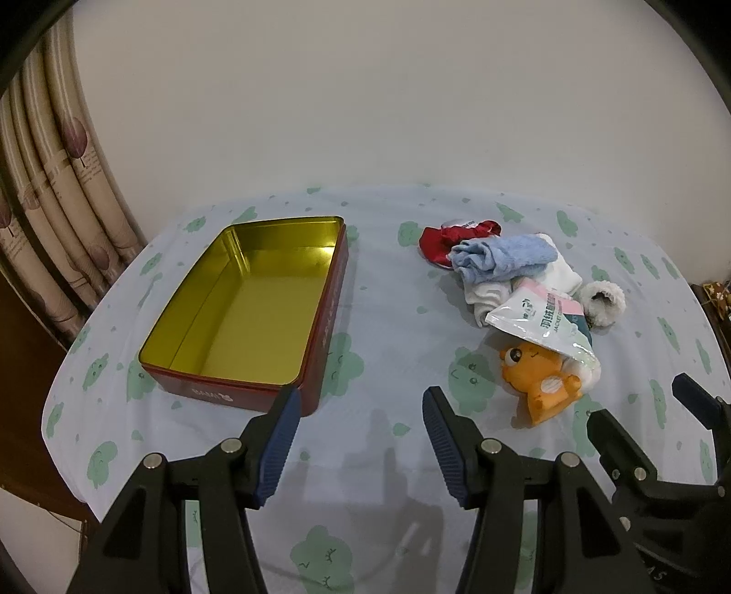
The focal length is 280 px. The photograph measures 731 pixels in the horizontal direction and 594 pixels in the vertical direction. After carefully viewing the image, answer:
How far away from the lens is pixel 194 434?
20.4 centimetres

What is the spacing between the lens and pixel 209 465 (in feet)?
0.20

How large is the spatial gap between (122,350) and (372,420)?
0.34 meters

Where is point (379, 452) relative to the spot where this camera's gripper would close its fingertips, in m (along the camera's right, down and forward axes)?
(0.015, 0.070, 0.066)

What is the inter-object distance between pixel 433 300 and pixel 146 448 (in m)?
0.33

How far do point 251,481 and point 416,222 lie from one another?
15.79 inches

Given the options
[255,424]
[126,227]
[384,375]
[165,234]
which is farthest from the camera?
[126,227]

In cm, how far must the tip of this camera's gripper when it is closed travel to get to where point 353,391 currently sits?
10.8

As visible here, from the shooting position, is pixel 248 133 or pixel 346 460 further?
pixel 248 133

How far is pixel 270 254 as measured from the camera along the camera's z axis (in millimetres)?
378

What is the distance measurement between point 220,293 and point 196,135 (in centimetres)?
39.4

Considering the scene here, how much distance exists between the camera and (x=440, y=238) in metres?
0.32

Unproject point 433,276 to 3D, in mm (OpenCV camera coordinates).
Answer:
(86, -45, 320)

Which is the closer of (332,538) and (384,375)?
(332,538)

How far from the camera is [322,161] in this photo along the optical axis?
46.4 cm

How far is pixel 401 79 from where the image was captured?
32.9cm

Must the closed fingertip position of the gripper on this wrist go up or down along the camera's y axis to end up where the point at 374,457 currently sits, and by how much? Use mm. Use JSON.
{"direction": "down", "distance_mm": 73}

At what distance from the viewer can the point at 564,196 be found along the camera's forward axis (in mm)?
406

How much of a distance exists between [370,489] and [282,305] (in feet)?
0.71

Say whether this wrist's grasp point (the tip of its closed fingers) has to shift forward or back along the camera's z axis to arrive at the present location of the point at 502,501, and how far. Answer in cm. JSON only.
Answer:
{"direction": "back", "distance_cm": 8.0}

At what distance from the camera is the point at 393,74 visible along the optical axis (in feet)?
1.07

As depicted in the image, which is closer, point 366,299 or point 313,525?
point 313,525

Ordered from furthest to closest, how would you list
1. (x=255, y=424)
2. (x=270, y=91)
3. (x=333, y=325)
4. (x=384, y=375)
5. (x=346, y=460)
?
(x=270, y=91)
(x=333, y=325)
(x=384, y=375)
(x=346, y=460)
(x=255, y=424)

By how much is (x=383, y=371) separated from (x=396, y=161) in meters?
0.38

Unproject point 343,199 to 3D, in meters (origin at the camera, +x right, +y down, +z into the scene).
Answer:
(-0.030, -0.203, 0.463)

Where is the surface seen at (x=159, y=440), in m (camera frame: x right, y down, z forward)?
(-0.189, 0.118, 0.196)

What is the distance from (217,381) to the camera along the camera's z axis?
190 mm
